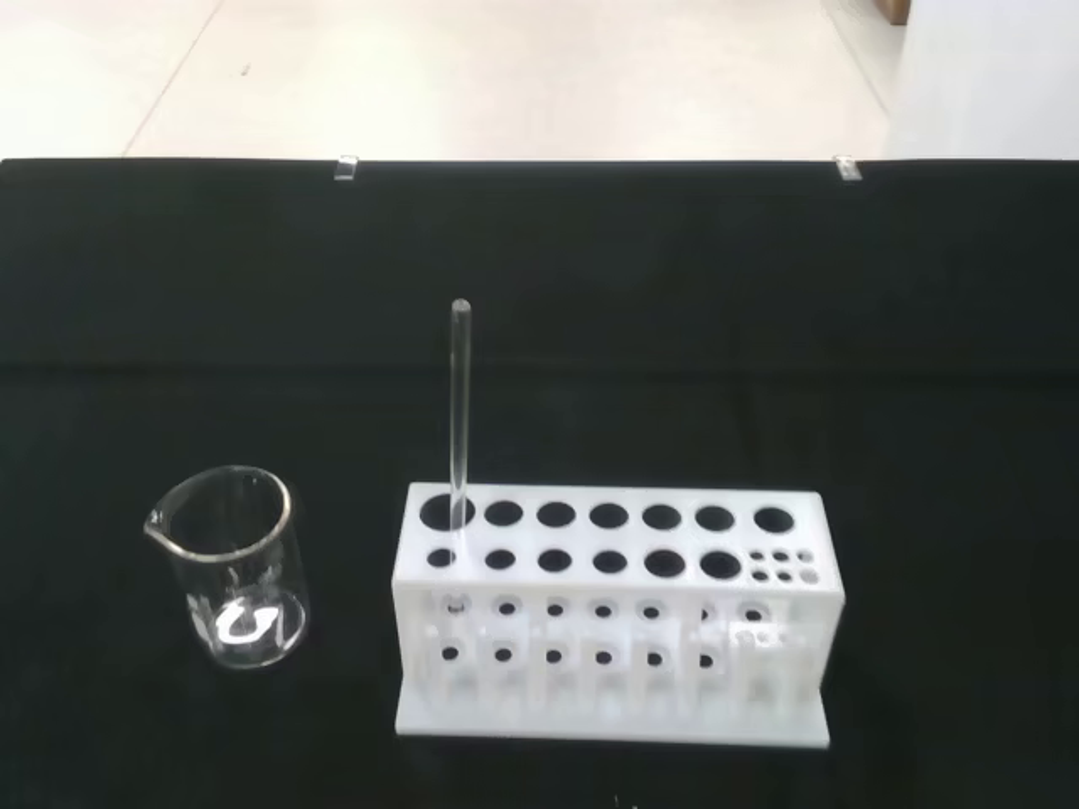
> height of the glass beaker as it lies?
It's 3.8 inches tall.
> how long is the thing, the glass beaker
It comes to about 4.5 inches.
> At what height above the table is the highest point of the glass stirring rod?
It reaches 9.4 inches.
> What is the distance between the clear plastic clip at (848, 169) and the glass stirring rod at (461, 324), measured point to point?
Approximately 27.5 inches.
